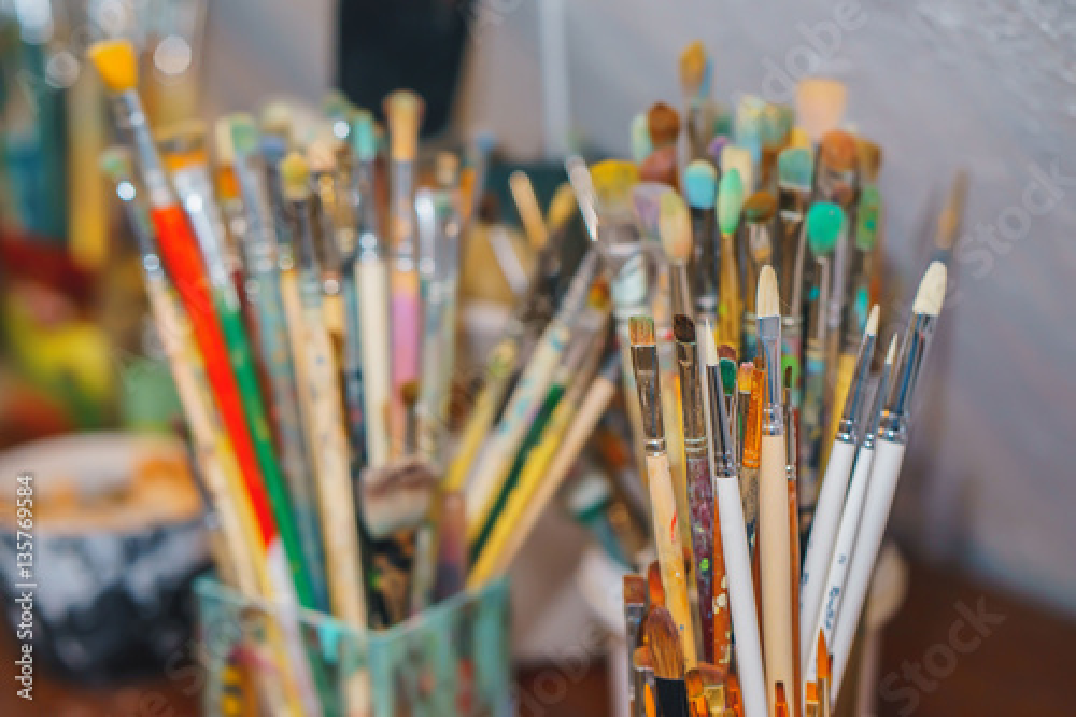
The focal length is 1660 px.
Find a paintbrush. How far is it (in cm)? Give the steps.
Position in the image: (323, 412)
Edge pixels: (293, 153), (354, 623)
Size in the image = sqrt((354 - 293)^2 + (623 - 153)^2) = 474 px
Real size ≈ 17.0 cm
Depth = focal length * real size / size in the image = 1660 * 17.0 / 474 = 59.5 cm
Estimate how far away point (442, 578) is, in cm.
61.9
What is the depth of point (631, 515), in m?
0.639
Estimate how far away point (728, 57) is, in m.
0.662
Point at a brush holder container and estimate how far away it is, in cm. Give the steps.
Position in the image: (356, 657)
Edge pixels: (199, 655), (511, 664)
Size in the image = sqrt((511 - 199)^2 + (664 - 655)^2) = 312 px
Real size ≈ 11.6 cm
Depth = focal length * real size / size in the image = 1660 * 11.6 / 312 = 61.7 cm
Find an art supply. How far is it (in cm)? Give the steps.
Position in the image: (773, 502)
Edge pixels: (769, 270), (773, 696)
Size in the image = sqrt((773 - 769)^2 + (696 - 270)^2) = 426 px
Real size ≈ 12.6 cm
Depth = focal length * real size / size in the image = 1660 * 12.6 / 426 = 49.1 cm
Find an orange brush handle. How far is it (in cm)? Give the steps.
Position in the image: (211, 347)
Edge pixels: (164, 209), (272, 537)
Size in the image = sqrt((272 - 164)^2 + (537 - 209)^2) = 345 px
Real size ≈ 12.6 cm
Depth = focal length * real size / size in the image = 1660 * 12.6 / 345 = 60.6 cm
